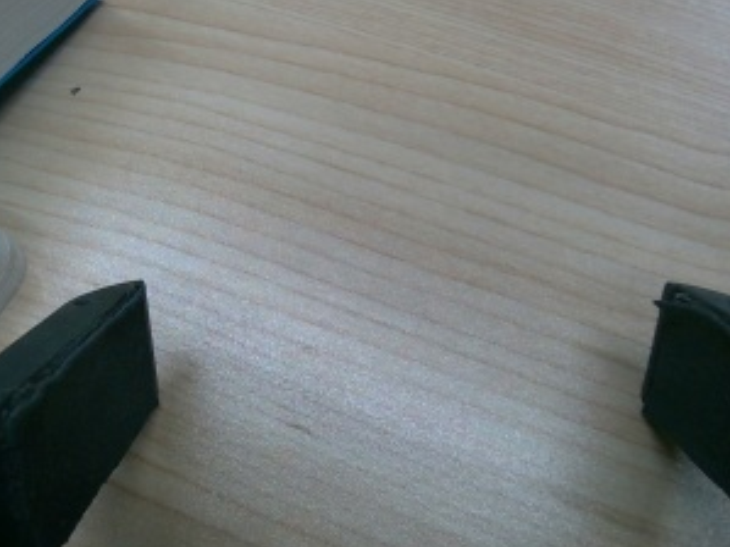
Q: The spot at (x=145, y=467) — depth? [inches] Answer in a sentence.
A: Measured from the camera, the spot at (x=145, y=467) is 3.6 in away.
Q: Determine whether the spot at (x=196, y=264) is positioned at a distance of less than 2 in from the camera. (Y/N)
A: N
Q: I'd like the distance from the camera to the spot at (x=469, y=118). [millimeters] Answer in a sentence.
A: The spot at (x=469, y=118) is at a depth of 128 mm.
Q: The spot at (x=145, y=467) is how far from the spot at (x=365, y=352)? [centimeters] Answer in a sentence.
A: In the real scene, the spot at (x=365, y=352) and the spot at (x=145, y=467) are separated by 4.4 cm, point to point.
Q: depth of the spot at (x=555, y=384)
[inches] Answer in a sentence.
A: From the lens, the spot at (x=555, y=384) is about 3.9 in away.
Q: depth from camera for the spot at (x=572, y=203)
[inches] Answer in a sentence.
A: Measured from the camera, the spot at (x=572, y=203) is 4.6 in away.
